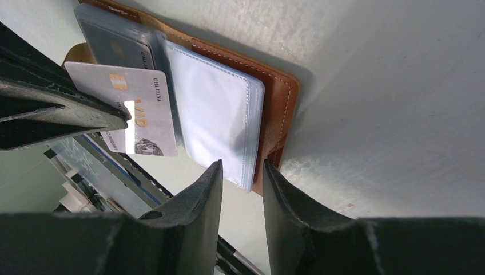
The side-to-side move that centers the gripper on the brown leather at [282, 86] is 1.8 centimeters to the right.
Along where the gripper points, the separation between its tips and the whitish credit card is 3.3 centimeters.
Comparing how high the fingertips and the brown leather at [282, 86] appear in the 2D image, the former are lower.
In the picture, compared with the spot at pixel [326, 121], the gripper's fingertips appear lower.
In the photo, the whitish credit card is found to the left of the gripper.
